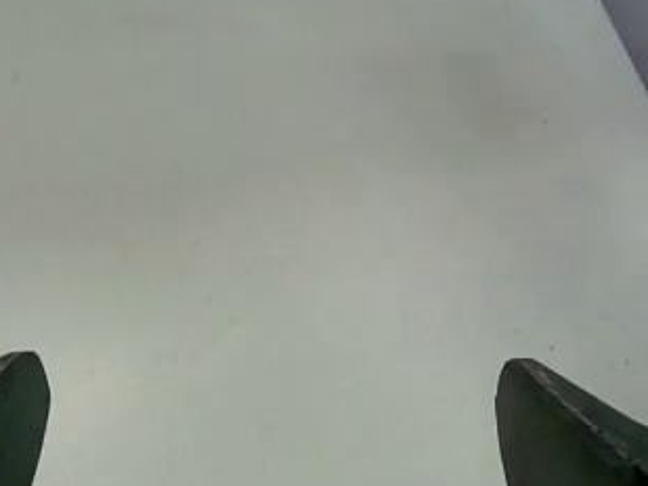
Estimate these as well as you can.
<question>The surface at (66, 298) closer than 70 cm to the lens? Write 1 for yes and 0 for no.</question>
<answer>1</answer>
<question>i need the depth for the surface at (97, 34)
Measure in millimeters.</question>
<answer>Depth: 431 mm.</answer>
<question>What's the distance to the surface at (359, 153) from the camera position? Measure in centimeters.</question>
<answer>The depth is 51.6 cm.</answer>
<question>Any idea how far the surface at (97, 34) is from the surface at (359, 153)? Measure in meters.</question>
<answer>I'd say 0.173 m.</answer>
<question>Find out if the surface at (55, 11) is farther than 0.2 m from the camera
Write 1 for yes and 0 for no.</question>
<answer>1</answer>
